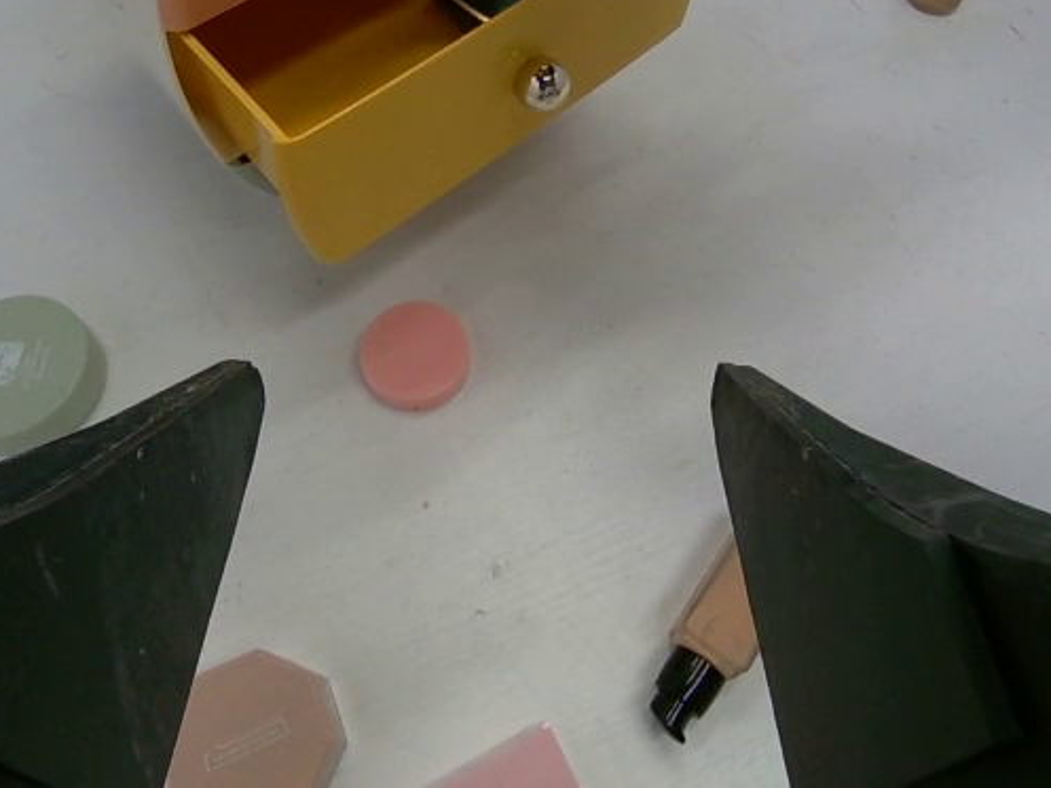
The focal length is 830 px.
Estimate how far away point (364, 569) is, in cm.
38.0
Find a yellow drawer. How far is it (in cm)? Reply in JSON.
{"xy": [343, 79], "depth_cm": 39.2}
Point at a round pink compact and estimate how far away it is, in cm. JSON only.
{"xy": [413, 349], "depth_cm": 41.8}
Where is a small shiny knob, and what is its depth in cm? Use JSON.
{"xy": [544, 81], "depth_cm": 33.9}
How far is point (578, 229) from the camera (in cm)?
47.1
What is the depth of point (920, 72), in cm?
52.9
